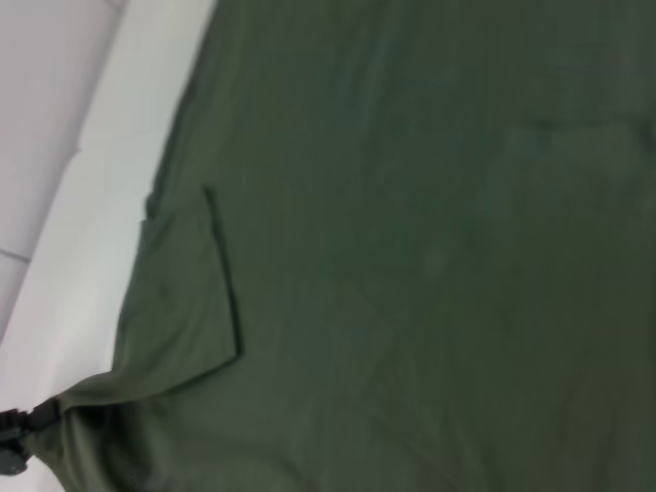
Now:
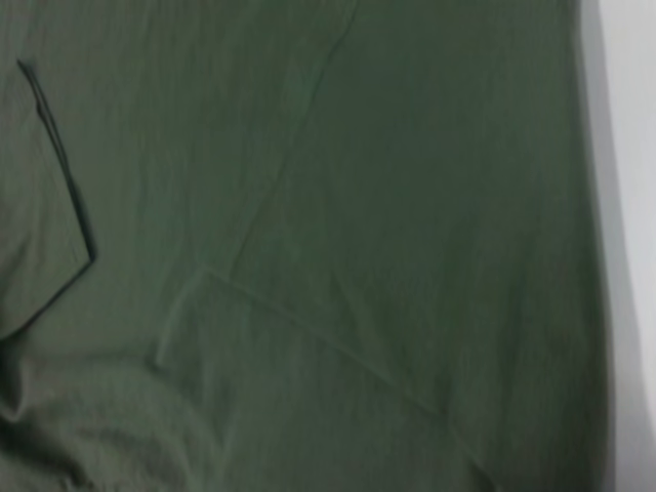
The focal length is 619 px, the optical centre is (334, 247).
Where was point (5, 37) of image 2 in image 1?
[194, 163]
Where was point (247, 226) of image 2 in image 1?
[374, 356]
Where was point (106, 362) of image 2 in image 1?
[235, 445]
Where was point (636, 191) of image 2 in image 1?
out of view
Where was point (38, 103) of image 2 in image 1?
[214, 221]
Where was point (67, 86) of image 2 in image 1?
[240, 214]
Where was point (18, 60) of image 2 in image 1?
[203, 186]
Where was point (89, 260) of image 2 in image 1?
[236, 355]
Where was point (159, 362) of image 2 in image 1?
[282, 454]
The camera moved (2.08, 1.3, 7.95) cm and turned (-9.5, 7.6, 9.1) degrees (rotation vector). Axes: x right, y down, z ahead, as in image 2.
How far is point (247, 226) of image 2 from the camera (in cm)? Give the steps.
Match in image 1: (374, 356)
Lens distortion: small
Corrected for the turn = (374, 356) rotated by (9.5, -7.6, -9.1) degrees = (300, 251)
Disparity in x = 300 - 247 = 53 px
Pixels from centre = 300 - 334 = -34 px
Depth = (focal length * move right - pixels from centre * move ahead) / disparity = (619 * 2.08 - (-34) * 7.95) / 53 = (1287.52 - (-270.3)) / 53 = 1557.82 / 53 = 29.4 cm
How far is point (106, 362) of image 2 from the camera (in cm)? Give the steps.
Match in image 1: (235, 445)
Lens distortion: small
Corrected for the turn = (235, 445) rotated by (9.5, -7.6, -9.1) degrees = (179, 360)
Disparity in x = 179 - 106 = 73 px
Pixels from centre = 179 - 334 = -155 px
Depth = (focal length * move right - pixels from centre * move ahead) / disparity = (619 * 2.08 - (-155) * 7.95) / 73 = (1287.52 - (-1232.25)) / 73 = 2519.77 / 73 = 34.5 cm
